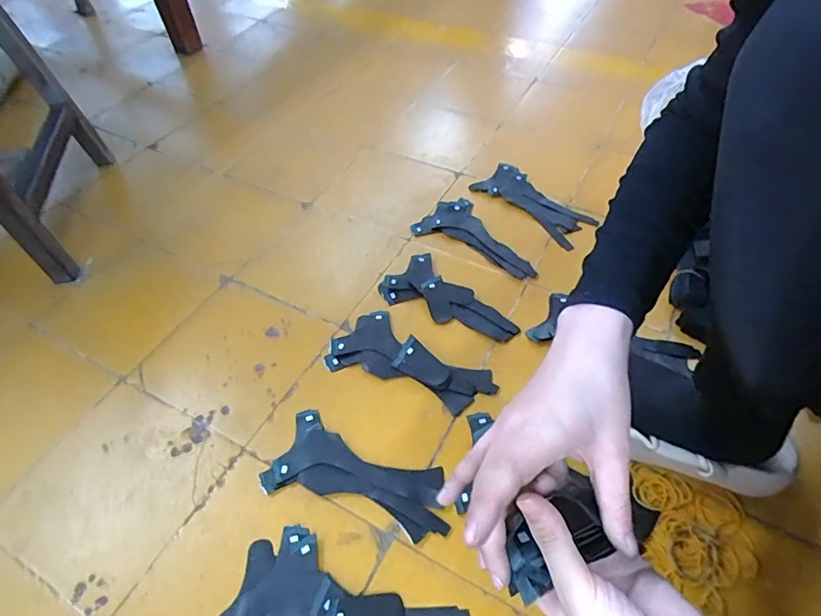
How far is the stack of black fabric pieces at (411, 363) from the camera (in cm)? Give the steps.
Opposite edges: (337, 337), (495, 394)
True size ≈ 21.7 cm
Apparent size = √((495 - 337)² + (394 - 337)²) = 168 px
Focal length ≈ 490 px
Depth = focal length × true size / apparent size = 490 × 21.7 / 168 = 63.3 cm
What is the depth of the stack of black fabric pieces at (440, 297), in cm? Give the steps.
Opposite edges: (410, 257), (510, 339)
True size ≈ 18.3 cm
Apparent size = √((510 - 410)² + (339 - 257)²) = 129 px
Depth = focal length × true size / apparent size = 490 × 18.3 / 129 = 69.5 cm
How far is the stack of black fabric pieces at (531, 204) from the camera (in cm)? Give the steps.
Opposite edges: (471, 183), (573, 247)
True size ≈ 20.6 cm
Apparent size = √((573 - 471)² + (247 - 183)²) = 120 px
Depth = focal length × true size / apparent size = 490 × 20.6 / 120 = 84.1 cm
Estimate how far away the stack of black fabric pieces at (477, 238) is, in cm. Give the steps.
Opposite edges: (412, 224), (537, 275)
True size ≈ 21.5 cm
Apparent size = √((537 - 412)² + (275 - 224)²) = 135 px
Depth = focal length × true size / apparent size = 490 × 21.5 / 135 = 78.0 cm
